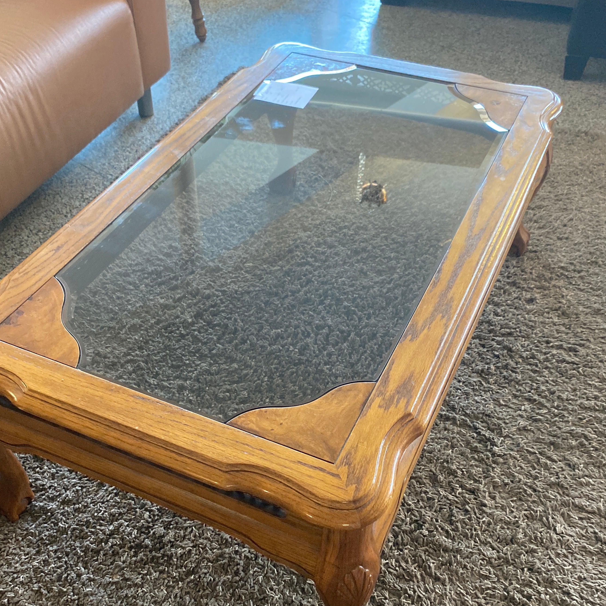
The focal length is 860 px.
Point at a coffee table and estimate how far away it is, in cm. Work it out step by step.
Location: (266, 311)
Edges: (8, 517), (543, 90)
Size in the image = √((543 - 8)² + (517 - 90)²) = 685 px
Real size ≈ 125.4 cm
Distance = focal length · real size / size in the image = 860 · 125.4 / 685 = 157.4 cm
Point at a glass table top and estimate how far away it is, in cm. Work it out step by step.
Location: (282, 240)
Edges: (91, 371), (477, 105)
Size in the image = √((477 - 91)² + (371 - 105)²) = 469 px
Real size ≈ 94.4 cm
Distance = focal length · real size / size in the image = 860 · 94.4 / 469 = 173.1 cm
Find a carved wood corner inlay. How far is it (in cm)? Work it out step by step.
Location: (311, 420)
Edges: (232, 426), (364, 405)
Size in the image = √((364 - 232)² + (426 - 405)²) = 134 px
Real size ≈ 20.7 cm
Distance = focal length · real size / size in the image = 860 · 20.7 / 134 = 132.9 cm
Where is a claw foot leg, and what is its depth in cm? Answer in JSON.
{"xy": [345, 595], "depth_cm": 135.7}
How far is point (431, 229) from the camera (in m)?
1.734
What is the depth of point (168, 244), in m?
1.713
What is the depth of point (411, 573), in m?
1.675
